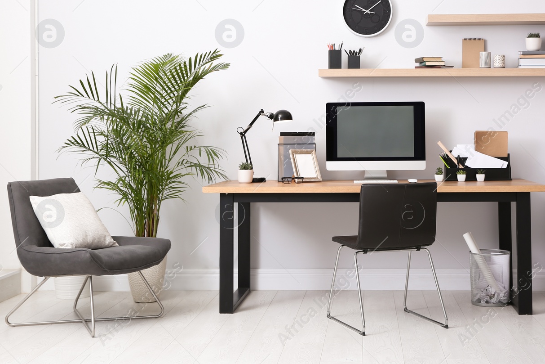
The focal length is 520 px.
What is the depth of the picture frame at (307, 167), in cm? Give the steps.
Opposite edges: (289, 150), (321, 181)
Real size ≈ 27.6 cm
Size in pixels = √((321 − 289)² + (181 − 150)²) = 45 px
Depth = focal length × real size / size in pixels = 520 × 27.6 / 45 = 318.9 cm
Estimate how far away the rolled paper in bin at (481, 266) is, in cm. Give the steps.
Opposite edges: (465, 233), (498, 293)
Real size ≈ 39.9 cm
Size in pixels = √((498 − 465)² + (293 − 233)²) = 68 px
Depth = focal length × real size / size in pixels = 520 × 39.9 / 68 = 305.1 cm
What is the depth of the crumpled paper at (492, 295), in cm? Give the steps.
Opposite edges: (471, 295), (509, 297)
Real size ≈ 22.3 cm
Size in pixels = √((509 − 471)² + (297 − 295)²) = 38 px
Depth = focal length × real size / size in pixels = 520 × 22.3 / 38 = 305.2 cm
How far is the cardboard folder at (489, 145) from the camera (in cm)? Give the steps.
Opposite edges: (474, 143), (507, 143)
Real size ≈ 21.4 cm
Size in pixels = 507 − 474 = 33 px
Depth = focal length × real size / size in pixels = 520 × 21.4 / 33 = 337.2 cm
